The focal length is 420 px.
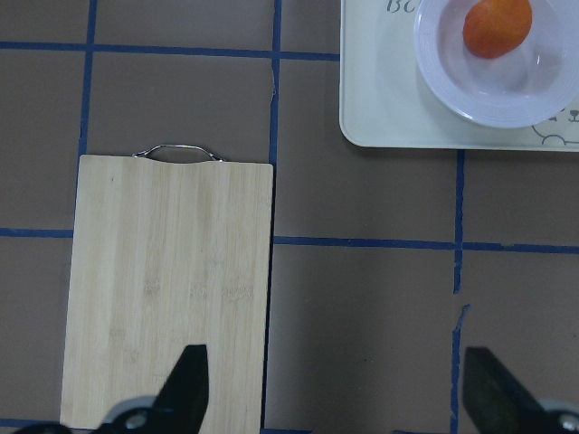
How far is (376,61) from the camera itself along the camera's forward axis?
1.770 ft

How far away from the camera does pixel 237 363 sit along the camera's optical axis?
1.685 feet

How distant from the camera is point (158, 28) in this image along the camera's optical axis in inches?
21.27

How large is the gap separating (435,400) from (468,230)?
0.217 metres

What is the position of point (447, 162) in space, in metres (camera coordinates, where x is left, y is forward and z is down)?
(-0.197, 0.536, -0.069)

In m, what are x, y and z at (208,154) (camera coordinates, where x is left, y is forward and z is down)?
(0.108, 0.532, -0.079)

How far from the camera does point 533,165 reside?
21.13 inches

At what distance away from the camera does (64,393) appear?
1.678 ft

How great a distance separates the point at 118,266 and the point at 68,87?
0.786 ft

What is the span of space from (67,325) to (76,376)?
6.4 cm

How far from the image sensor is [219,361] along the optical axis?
0.513 metres

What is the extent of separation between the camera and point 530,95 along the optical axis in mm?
540

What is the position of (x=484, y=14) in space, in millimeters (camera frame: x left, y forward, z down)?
(-221, 482, -233)

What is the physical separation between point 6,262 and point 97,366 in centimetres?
17.4

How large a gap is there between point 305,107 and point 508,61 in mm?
271

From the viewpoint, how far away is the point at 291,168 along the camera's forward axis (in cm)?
53.4

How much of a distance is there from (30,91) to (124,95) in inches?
4.77

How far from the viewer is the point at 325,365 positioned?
52.3 centimetres
